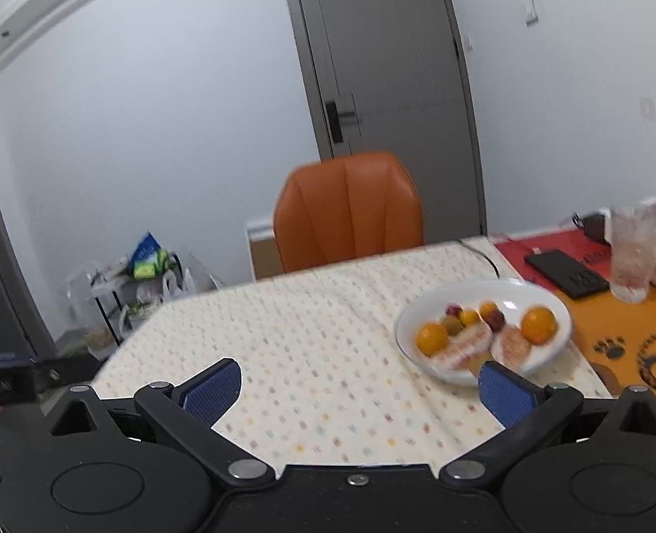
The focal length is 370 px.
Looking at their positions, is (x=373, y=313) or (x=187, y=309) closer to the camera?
(x=373, y=313)

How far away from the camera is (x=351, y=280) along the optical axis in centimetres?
68.1

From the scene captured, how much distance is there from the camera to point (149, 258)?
7.061 ft

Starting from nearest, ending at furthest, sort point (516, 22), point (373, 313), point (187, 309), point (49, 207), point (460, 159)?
point (373, 313), point (187, 309), point (516, 22), point (460, 159), point (49, 207)

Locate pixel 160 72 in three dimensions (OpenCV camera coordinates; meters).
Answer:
(-1.028, -1.159, 1.848)

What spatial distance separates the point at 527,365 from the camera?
1.127ft

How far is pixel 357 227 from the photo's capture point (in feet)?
4.066

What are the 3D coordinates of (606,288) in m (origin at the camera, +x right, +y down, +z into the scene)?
(0.410, 0.032, 0.435)

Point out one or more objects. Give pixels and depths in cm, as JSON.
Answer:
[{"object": "white bowl", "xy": [537, 294], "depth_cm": 42.1}]

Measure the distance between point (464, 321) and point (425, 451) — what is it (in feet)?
0.634

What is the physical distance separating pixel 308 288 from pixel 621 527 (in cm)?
67.0

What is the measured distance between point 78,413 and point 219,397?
49 mm

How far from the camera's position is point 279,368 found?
476mm

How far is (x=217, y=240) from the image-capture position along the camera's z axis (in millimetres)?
2223

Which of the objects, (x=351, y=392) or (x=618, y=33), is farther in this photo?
(x=618, y=33)

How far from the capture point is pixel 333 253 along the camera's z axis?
49.75 inches

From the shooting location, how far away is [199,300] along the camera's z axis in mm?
768

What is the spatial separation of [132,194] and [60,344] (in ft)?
4.916
